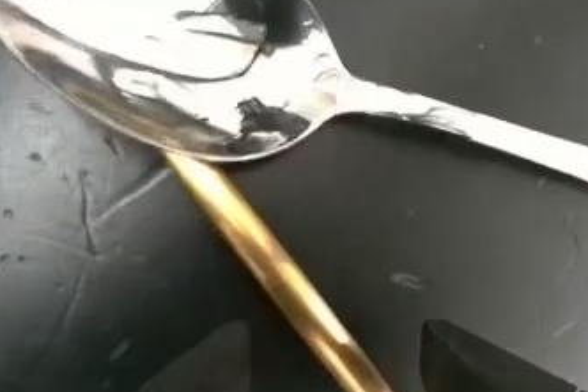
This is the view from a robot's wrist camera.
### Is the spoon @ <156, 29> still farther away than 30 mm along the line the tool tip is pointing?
no

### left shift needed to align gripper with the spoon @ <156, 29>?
yes

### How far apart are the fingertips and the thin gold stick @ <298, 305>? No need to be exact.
The Euclidean distance from the gripper fingertips to the thin gold stick @ <298, 305> is 1 cm.

